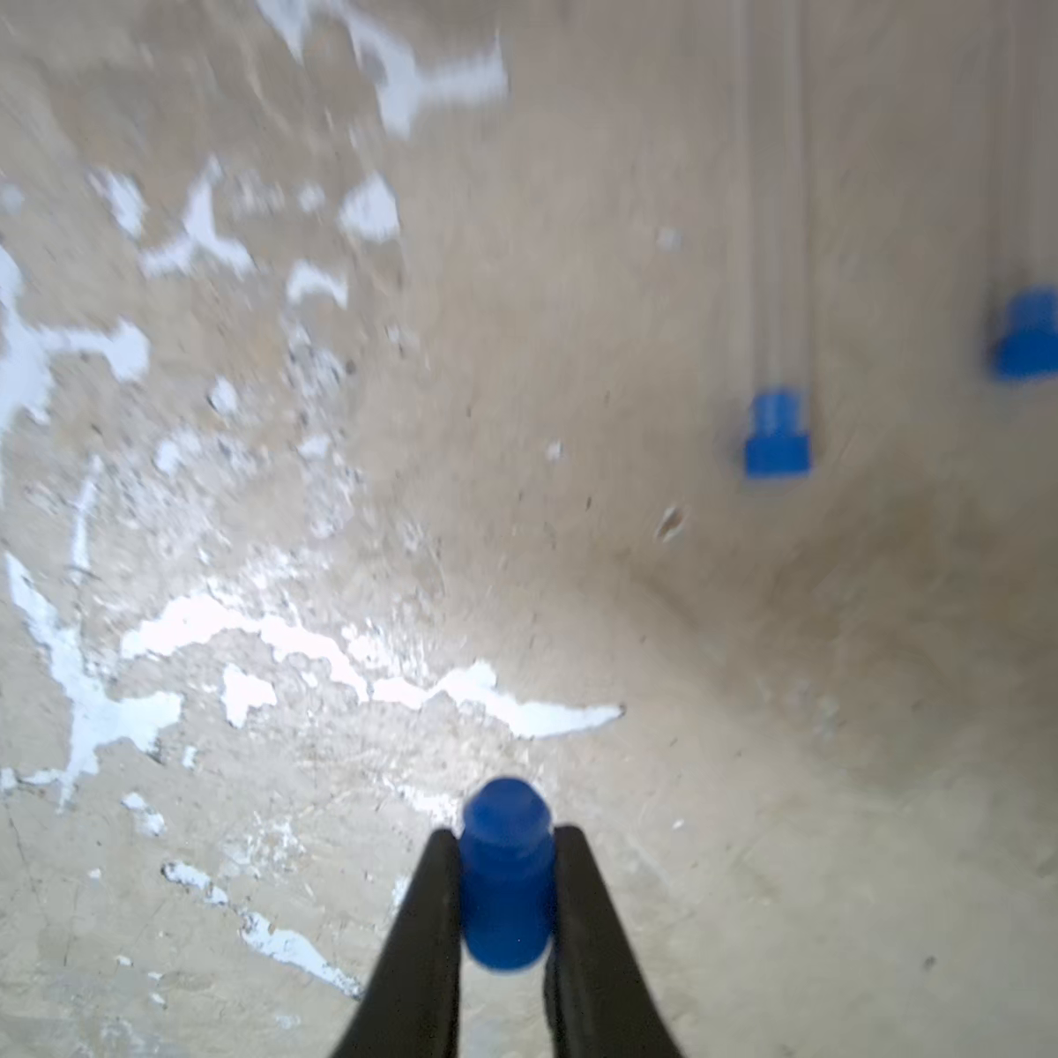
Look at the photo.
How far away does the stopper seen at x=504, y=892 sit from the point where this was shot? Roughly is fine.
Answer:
Somewhere near 3in.
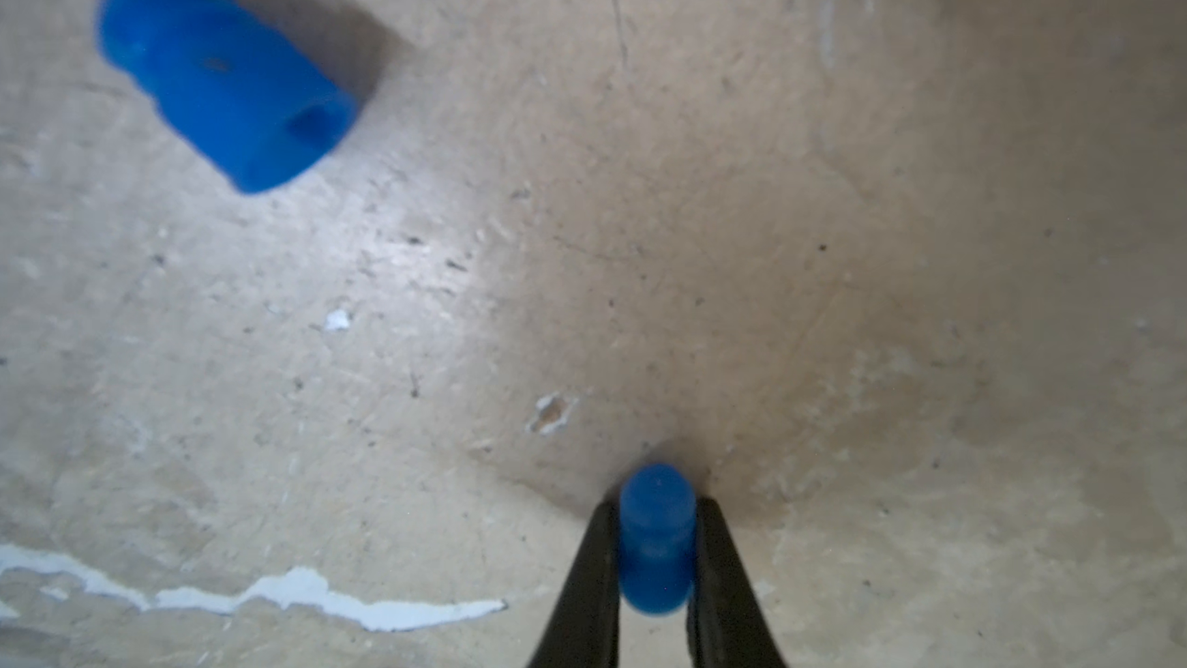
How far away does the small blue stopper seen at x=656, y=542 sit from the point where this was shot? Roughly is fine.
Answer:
Somewhere near 3in.
